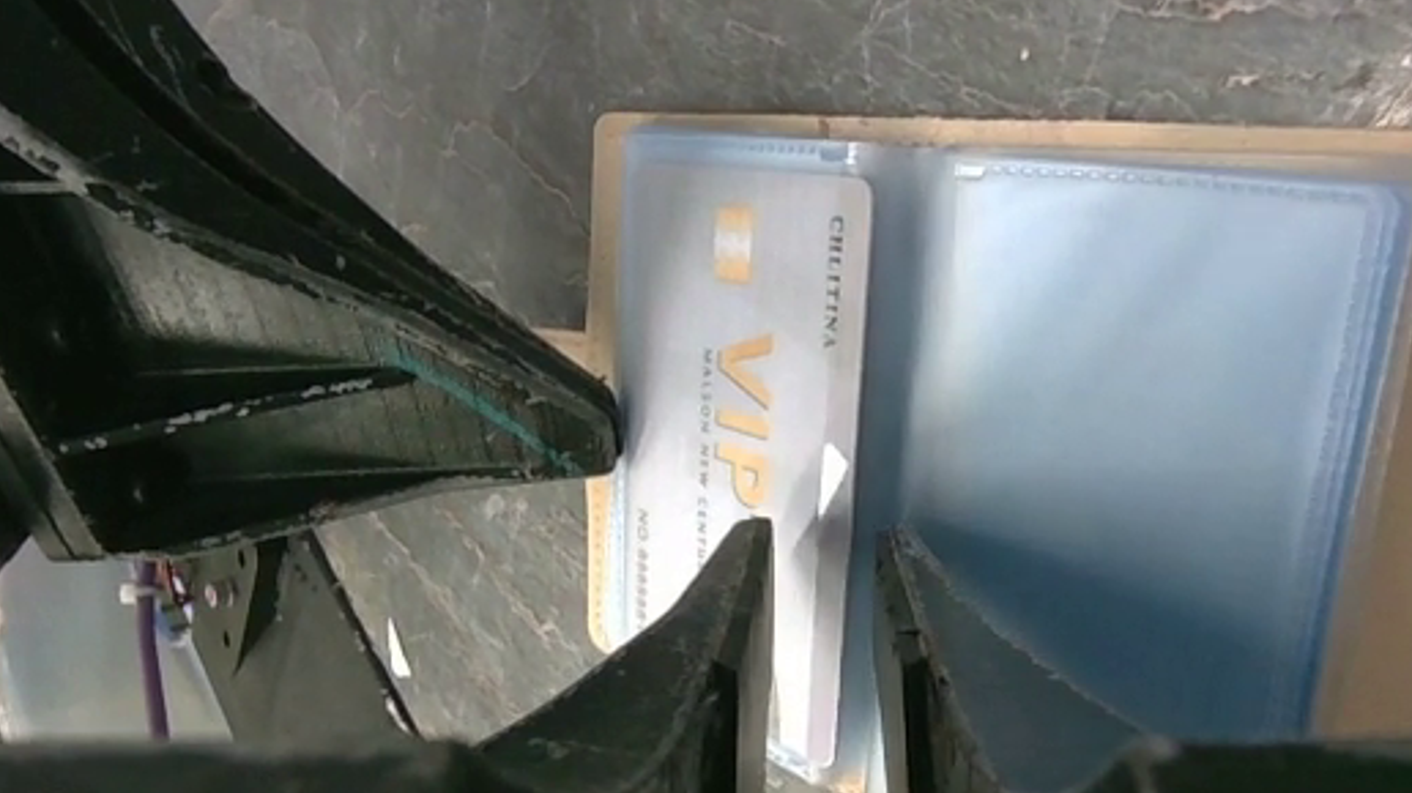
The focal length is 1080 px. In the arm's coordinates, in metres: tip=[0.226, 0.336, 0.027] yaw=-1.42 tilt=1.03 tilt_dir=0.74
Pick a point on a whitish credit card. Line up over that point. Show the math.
Whitish credit card: pixel (740, 304)
Where the gripper would land: (847, 539)
Offset right in the picture ≈ -0.019 m
Offset up in the picture ≈ 0.034 m
Picture right, in the arm's axes = (cos(yaw), sin(yaw)) = (cos(-1.42), sin(-1.42)) = (0.150, -0.989)
Picture up, in the arm's axes = (-sin(yaw), cos(yaw)) = (0.989, 0.150)
Move = offset right · picture right + offset up · picture up = -0.019 · (0.150, -0.989) + 0.034 · (0.989, 0.150) = (0.031, 0.024) m
Target = tip + move = (0.226, 0.336) + (0.031, 0.024) = (0.257, 0.360) m
Length of the move = √(0.031² + 0.024²) = 0.039 m
Lined up to begin with (within 0.02 m)? 0.039 ≥ 0.02, so no
